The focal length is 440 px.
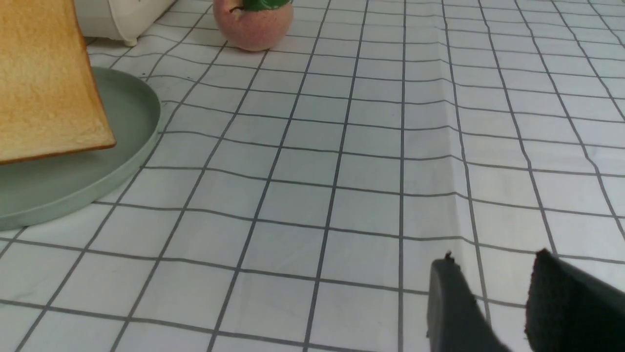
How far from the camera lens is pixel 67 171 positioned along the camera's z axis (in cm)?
31.8

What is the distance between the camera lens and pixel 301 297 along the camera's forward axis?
243 mm

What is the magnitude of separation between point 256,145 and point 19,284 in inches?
6.89

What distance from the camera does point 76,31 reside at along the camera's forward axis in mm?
296

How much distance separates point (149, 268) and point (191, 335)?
5.4cm

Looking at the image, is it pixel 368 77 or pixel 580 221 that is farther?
pixel 368 77

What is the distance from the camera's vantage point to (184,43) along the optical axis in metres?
0.476

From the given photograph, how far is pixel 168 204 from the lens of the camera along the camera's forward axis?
0.296 meters

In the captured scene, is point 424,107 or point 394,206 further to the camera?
point 424,107

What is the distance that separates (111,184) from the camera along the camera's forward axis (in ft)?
0.986

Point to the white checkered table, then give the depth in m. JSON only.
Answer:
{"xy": [342, 146], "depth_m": 0.343}

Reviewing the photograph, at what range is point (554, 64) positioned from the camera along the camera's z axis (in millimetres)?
444

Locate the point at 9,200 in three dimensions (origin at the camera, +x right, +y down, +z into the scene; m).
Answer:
(-0.208, 0.011, 0.296)

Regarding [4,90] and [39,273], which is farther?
[4,90]

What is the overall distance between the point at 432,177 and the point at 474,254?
0.070 meters

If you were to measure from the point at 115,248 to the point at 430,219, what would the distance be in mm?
197

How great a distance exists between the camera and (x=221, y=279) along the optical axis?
0.825 feet

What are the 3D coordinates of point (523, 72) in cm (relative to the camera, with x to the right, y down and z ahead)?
(19.6, -10.9, 43.3)
